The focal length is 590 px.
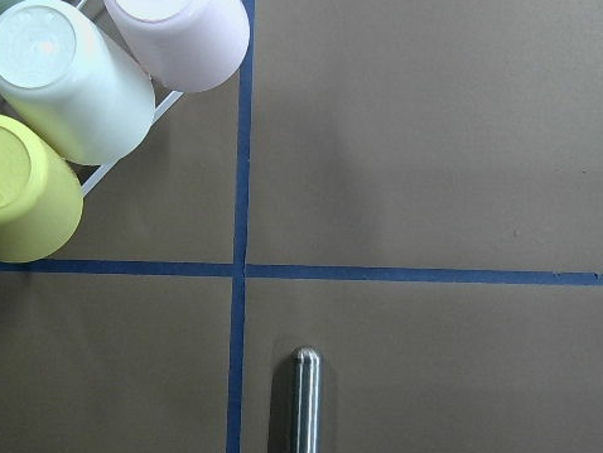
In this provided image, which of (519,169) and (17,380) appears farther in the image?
(519,169)

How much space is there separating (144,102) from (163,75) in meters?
0.021

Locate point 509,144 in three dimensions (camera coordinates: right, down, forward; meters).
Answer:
(0.157, -0.062, 0.449)

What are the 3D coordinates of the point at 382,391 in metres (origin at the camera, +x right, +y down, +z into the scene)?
(0.059, 0.119, 0.422)

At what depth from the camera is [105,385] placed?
416 mm

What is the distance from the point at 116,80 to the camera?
312mm

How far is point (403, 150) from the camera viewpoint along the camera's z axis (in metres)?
0.446

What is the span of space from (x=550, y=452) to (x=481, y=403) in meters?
0.060

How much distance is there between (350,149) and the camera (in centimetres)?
44.5

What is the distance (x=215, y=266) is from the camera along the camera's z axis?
0.430m

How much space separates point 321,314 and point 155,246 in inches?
5.18

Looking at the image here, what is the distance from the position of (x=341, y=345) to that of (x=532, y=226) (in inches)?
6.63

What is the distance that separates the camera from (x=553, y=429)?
0.422 meters

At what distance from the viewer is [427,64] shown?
0.455 metres

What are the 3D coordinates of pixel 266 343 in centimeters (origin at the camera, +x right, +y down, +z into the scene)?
(-2.5, 8.5, 42.4)

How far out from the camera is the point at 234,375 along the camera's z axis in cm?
42.0

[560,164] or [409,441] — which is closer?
[409,441]

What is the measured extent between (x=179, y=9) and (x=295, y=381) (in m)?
0.252

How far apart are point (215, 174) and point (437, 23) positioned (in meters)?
0.208

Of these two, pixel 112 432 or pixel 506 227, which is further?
pixel 506 227

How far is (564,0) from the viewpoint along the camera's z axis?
18.33 inches
